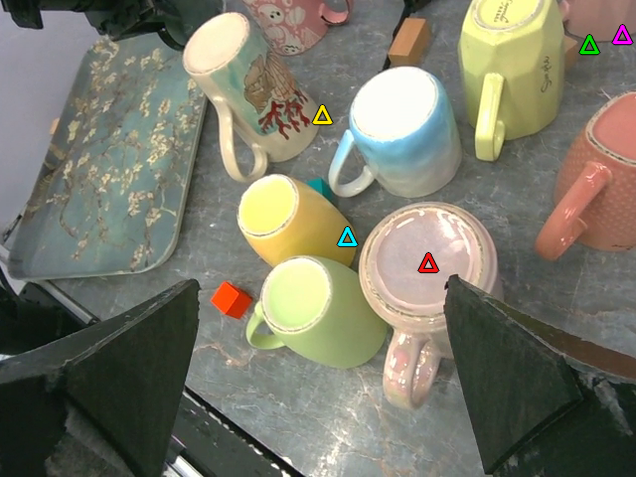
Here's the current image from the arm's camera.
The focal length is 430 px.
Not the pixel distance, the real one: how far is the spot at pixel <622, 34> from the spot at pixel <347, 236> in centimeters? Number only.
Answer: 30
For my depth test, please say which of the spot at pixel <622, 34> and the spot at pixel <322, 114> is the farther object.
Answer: spot at pixel <322, 114>
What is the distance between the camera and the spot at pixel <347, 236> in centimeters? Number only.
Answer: 40
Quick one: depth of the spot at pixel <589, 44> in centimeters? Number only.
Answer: 39
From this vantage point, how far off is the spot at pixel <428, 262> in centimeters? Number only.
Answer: 26
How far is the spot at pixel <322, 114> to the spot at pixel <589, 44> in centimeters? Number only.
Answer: 27
